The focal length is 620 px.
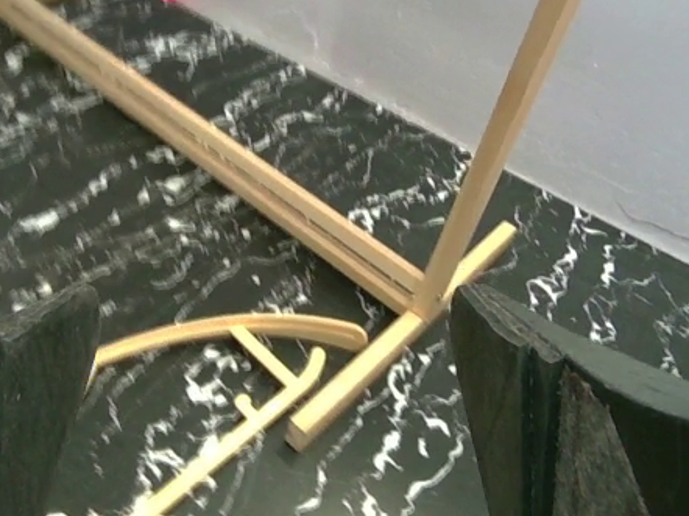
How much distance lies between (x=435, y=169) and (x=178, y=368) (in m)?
0.33

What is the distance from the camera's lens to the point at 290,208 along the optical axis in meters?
0.48

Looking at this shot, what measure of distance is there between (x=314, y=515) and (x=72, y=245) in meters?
0.26

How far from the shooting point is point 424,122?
0.65 metres

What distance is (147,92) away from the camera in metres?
0.53

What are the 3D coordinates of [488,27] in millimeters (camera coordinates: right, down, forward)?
(136, -218, 575)

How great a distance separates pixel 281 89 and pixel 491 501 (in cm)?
57.7

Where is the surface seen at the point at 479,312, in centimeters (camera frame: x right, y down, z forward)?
(2.8, 1.1, 13.2)

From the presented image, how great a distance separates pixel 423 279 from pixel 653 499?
0.35m

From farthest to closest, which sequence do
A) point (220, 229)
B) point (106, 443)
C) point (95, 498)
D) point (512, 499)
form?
1. point (220, 229)
2. point (106, 443)
3. point (95, 498)
4. point (512, 499)

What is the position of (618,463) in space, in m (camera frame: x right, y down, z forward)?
(0.034, 0.025, 0.079)

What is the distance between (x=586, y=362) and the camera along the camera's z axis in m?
0.10

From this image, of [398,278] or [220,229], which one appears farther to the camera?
[220,229]

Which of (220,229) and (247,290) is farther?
(220,229)

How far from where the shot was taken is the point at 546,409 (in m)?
0.10

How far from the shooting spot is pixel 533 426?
0.343 feet

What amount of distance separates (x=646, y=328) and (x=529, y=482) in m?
0.45

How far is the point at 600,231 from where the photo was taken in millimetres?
584

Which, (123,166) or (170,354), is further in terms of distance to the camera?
(123,166)

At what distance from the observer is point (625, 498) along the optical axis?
0.255 ft

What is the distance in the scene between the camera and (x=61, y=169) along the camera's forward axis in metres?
0.49

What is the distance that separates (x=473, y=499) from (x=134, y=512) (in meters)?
0.19

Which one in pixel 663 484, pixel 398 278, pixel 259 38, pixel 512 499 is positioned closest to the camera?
pixel 663 484
